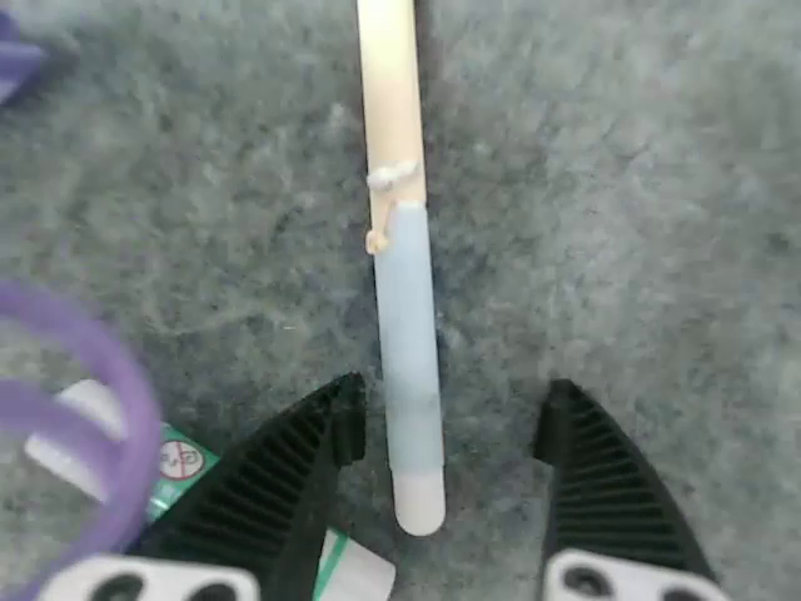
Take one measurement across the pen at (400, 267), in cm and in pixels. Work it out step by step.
True size ≈ 1.3 cm
Edge pixels: (375, 269), (431, 265)
Size in pixels = √((431 - 375)² + (269 - 265)²) = 56 px
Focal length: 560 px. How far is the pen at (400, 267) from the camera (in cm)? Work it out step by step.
Depth = focal length · true size / size in pixels = 560 · 1.3 / 56 = 13.0 cm
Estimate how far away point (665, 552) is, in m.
0.080
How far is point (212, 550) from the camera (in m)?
0.081
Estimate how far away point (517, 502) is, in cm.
13.3
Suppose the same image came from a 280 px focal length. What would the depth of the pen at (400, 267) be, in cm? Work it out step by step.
Depth = focal length · true size / size in pixels = 280 · 1.3 / 56 = 6.5 cm
